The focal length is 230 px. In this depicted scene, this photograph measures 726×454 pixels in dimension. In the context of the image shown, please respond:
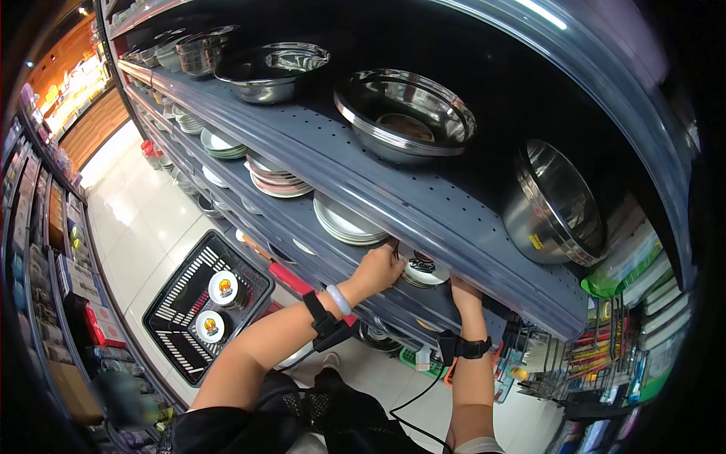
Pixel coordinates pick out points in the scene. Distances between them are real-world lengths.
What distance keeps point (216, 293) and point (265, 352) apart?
59.6 cm

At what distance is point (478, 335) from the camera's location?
0.32 metres

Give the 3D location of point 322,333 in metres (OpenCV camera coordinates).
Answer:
(-0.045, 0.187, 0.321)

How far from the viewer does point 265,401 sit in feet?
1.11

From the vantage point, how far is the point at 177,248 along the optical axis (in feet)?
4.46

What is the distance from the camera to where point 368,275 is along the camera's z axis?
35.9 cm

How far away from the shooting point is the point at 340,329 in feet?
1.14

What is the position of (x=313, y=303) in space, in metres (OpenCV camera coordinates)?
(-0.058, 0.137, 0.327)

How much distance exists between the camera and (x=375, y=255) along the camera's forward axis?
0.38 meters

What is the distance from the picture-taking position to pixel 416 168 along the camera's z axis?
0.29 m

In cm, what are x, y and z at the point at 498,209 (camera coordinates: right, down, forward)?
(20.2, -0.4, 27.6)

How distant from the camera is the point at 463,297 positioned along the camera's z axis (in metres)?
0.35

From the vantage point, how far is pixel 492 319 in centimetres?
42.4
